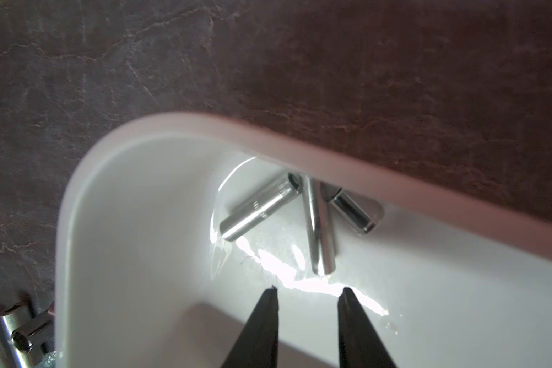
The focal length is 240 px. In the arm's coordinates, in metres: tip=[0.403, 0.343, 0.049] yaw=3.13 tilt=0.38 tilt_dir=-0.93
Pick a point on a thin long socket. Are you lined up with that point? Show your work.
Thin long socket: pixel (320, 231)
Where the gripper would land: (318, 266)
Error right in the picture ≈ 0.001 m
Error up in the picture ≈ 0.018 m
Picture right, in the arm's axes = (cos(yaw), sin(yaw)) = (cos(3.13), sin(3.13)) = (-1.000, 0.012)
Picture up, in the arm's axes = (-sin(yaw), cos(yaw)) = (-0.012, -1.000)
Move = error right × picture right + error up × picture up = 0.001 × (-1.000, 0.012) + 0.018 × (-0.012, -1.000) = (-0.001, -0.018) m
Goal = tip + move = (0.403, 0.343) + (-0.001, -0.018) = (0.402, 0.325) m
Distance to move = √((-0.001)² + (-0.018)²) = 0.018 m
Lined up (within 0.02 m)? 0.018 < 0.02, so yes
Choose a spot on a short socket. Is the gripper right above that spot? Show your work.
Short socket: pixel (351, 212)
Where the gripper would land: (318, 266)
Error right in the picture ≈ 0.016 m
Error up in the picture ≈ 0.028 m
Picture right, in the arm's axes = (cos(yaw), sin(yaw)) = (cos(3.13), sin(3.13)) = (-1.000, 0.012)
Picture up, in the arm's axes = (-sin(yaw), cos(yaw)) = (-0.012, -1.000)
Move = error right × picture right + error up × picture up = 0.016 × (-1.000, 0.012) + 0.028 × (-0.012, -1.000) = (-0.016, -0.028) m
Goal = tip + move = (0.403, 0.343) + (-0.016, -0.028) = (0.387, 0.315) m
Distance to move = √((-0.016)² + (-0.028)²) = 0.032 m
Lined up (within 0.02 m)? 0.032 ≥ 0.02, so no
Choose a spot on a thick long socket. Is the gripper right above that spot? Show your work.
Thick long socket: pixel (259, 209)
Where the gripper would land: (318, 266)
Error right in the picture ≈ -0.030 m
Error up in the picture ≈ 0.027 m
Picture right, in the arm's axes = (cos(yaw), sin(yaw)) = (cos(3.13), sin(3.13)) = (-1.000, 0.012)
Picture up, in the arm's axes = (-sin(yaw), cos(yaw)) = (-0.012, -1.000)
Move = error right × picture right + error up × picture up = -0.030 × (-1.000, 0.012) + 0.027 × (-0.012, -1.000) = (0.030, -0.027) m
Goal = tip + move = (0.403, 0.343) + (0.030, -0.027) = (0.433, 0.316) m
Distance to move = √(0.030² + (-0.027)²) = 0.040 m
Lined up (within 0.02 m)? 0.040 ≥ 0.02, so no
